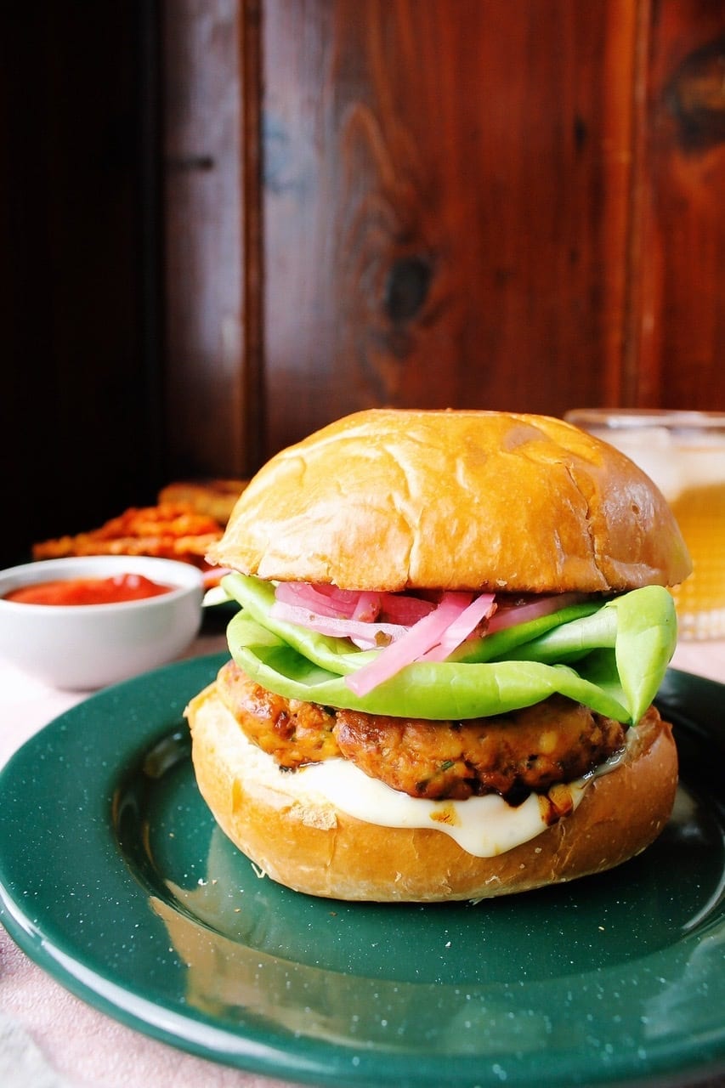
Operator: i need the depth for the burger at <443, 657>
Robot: About 27.2 cm.
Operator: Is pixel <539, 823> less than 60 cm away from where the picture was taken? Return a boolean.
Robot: True
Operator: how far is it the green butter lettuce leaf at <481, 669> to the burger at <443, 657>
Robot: About 0.9 cm.
